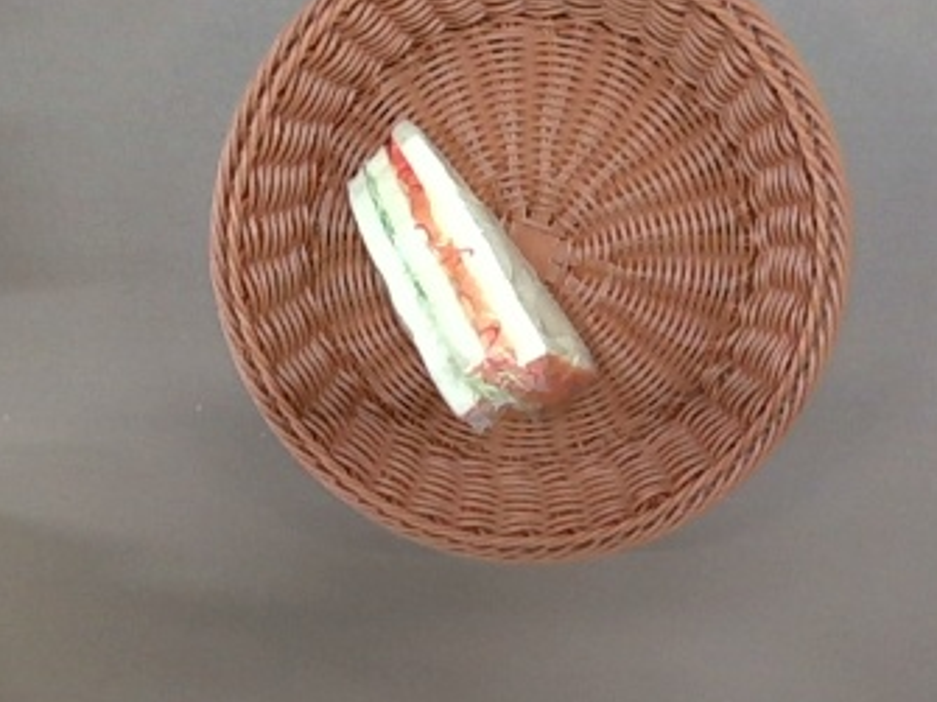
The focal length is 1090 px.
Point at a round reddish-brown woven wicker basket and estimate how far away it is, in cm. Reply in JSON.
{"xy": [709, 146], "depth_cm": 52.1}
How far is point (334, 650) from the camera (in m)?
0.617
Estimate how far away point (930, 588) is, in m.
0.604
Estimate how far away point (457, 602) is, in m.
0.608
